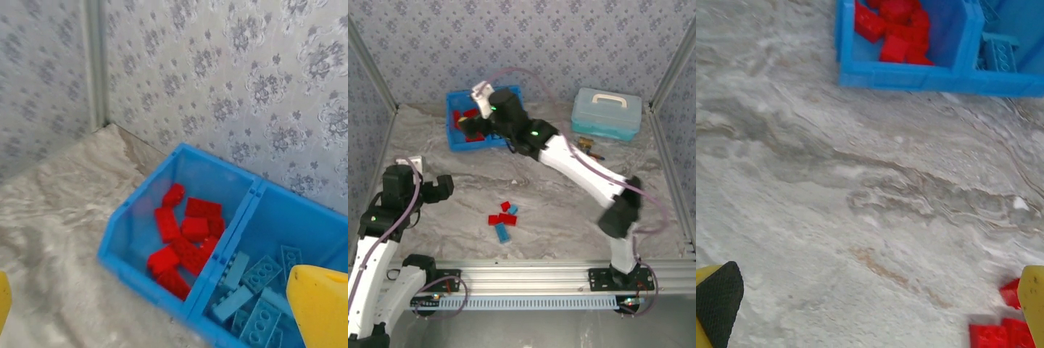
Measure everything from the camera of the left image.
Operator: Camera distance of the bin located at (134, 203)? A rough figure will do.
Robot: 42 cm
Operator: Which way should I jog the tool to line it up with the bin located at (134, 203), left or right?
Robot: left
